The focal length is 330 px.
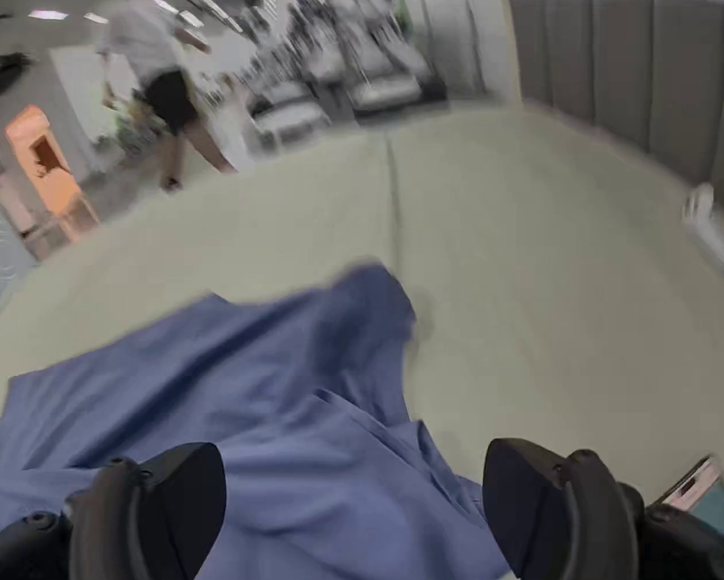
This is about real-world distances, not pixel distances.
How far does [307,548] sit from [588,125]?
89.5 centimetres

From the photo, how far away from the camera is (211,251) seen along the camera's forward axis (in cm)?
49.4

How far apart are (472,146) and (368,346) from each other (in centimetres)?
52.3

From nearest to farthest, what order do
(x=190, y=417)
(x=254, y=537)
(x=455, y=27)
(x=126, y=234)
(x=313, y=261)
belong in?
1. (x=254, y=537)
2. (x=190, y=417)
3. (x=313, y=261)
4. (x=126, y=234)
5. (x=455, y=27)

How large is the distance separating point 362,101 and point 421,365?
89.83 inches

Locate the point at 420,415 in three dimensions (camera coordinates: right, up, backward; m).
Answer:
(0.045, -0.095, -0.235)

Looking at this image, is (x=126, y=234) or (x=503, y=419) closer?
(x=503, y=419)

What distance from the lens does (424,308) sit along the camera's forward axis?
1.031 ft

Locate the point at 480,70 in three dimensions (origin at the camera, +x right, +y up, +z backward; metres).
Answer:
(1.160, 2.124, -2.603)

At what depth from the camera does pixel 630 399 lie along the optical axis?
0.646 ft

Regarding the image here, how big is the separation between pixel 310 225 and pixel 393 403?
0.32m

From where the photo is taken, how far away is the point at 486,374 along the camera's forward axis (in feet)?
0.82

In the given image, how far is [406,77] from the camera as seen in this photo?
2144 millimetres

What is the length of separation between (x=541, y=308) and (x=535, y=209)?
0.611 ft

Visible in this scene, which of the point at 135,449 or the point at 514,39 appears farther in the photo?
the point at 514,39

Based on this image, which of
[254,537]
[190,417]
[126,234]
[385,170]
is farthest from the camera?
[126,234]

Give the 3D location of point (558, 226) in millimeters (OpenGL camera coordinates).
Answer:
(251, 83, -369)

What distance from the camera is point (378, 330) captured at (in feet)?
0.94

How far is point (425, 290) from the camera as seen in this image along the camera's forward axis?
13.06 inches

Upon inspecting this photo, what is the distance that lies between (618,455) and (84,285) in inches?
34.44

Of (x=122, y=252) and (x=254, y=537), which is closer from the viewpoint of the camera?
(x=254, y=537)

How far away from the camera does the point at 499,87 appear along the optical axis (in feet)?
8.13

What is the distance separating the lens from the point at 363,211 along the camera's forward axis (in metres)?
0.48
